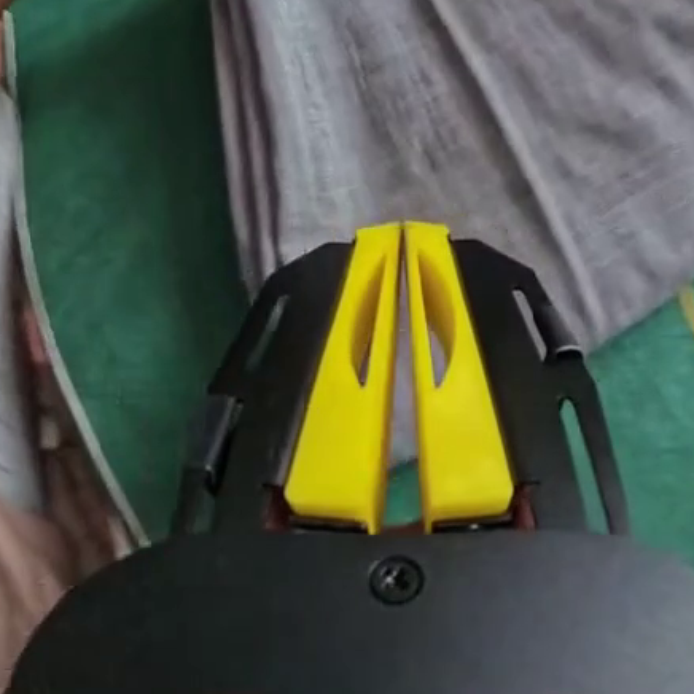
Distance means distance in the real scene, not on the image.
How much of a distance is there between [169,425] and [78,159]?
0.273 m

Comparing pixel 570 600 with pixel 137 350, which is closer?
pixel 570 600

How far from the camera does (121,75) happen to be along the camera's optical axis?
38.2cm

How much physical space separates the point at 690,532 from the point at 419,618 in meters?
0.305

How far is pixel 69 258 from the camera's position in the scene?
363mm

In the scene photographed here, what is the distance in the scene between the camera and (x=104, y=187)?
1.191ft

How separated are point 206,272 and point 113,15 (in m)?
0.384

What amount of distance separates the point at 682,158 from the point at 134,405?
16.55 inches

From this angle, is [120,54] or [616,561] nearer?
[616,561]

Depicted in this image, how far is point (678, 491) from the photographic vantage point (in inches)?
9.66

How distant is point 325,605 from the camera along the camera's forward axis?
5.2 centimetres

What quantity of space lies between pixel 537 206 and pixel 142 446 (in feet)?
1.060

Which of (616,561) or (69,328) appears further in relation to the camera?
(69,328)

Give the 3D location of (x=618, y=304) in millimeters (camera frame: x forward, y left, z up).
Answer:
(241, -164, 20)

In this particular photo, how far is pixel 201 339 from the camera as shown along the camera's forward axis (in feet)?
1.045

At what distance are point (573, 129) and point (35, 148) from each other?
1.714 ft

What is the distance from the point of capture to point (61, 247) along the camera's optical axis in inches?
14.48

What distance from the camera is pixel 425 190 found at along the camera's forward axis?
0.276m

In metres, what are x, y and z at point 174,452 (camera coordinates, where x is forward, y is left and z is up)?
(0.314, 0.123, -0.078)

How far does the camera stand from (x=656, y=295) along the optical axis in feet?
0.788

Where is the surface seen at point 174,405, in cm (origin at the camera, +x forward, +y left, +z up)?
(31.9, 12.4, -4.5)
